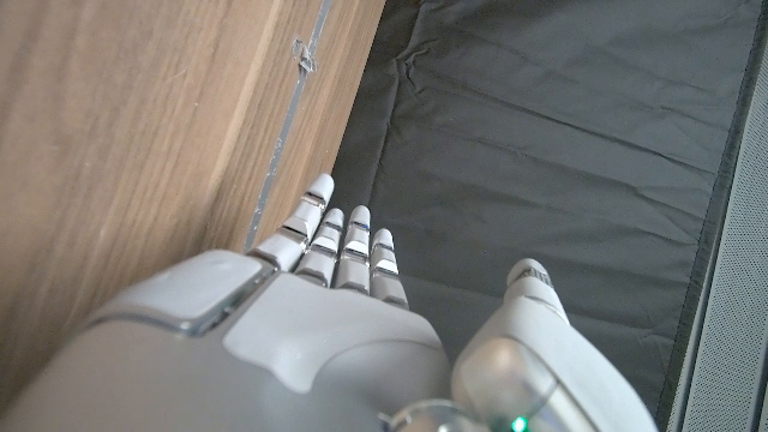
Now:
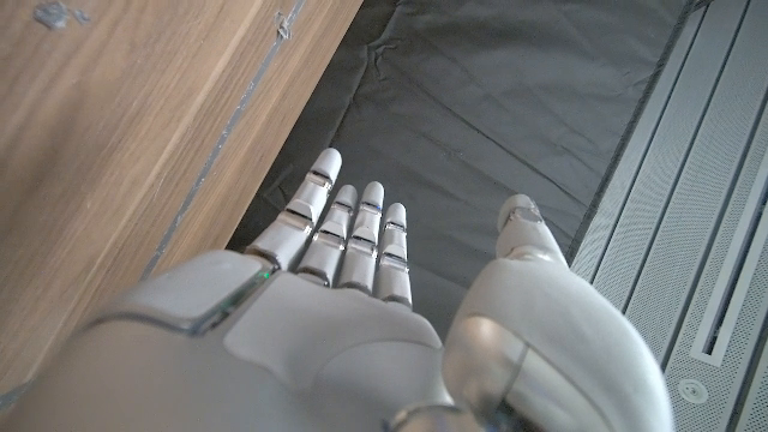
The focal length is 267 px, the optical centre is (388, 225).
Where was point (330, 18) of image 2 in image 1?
[353, 38]
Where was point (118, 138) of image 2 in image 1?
[89, 292]
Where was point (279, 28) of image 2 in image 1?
[300, 60]
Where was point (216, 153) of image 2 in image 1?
[252, 236]
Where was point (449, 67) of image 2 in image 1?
[494, 54]
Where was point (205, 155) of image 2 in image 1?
[238, 246]
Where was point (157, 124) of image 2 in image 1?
[156, 241]
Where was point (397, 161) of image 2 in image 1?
[454, 179]
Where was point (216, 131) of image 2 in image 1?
[246, 212]
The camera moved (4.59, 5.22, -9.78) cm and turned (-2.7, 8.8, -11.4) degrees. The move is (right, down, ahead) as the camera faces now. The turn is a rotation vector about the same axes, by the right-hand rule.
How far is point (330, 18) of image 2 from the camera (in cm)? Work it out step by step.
Match in image 1: (353, 38)
Lens distortion: small, but non-square pixels can throw off triangulation
Depth ≈ 47.9 cm
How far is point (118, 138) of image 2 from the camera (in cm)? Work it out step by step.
Match in image 1: (89, 292)
Lens distortion: small
Without the rotation = (89, 292) rotated by (2.7, -8.8, 11.4) degrees = (-30, 214)
Shift in x = -30 - 118 = -148 px
Pixels from centre = -30 - 388 = -418 px
Depth = (focal length * move right - pixels from centre * move ahead) / shift = (267 * 4.59 - (-418) * (-9.78)) / (-148) = (1225.53 - 4088.04) / (-148) = -2862.51 / (-148) = 19.3 cm
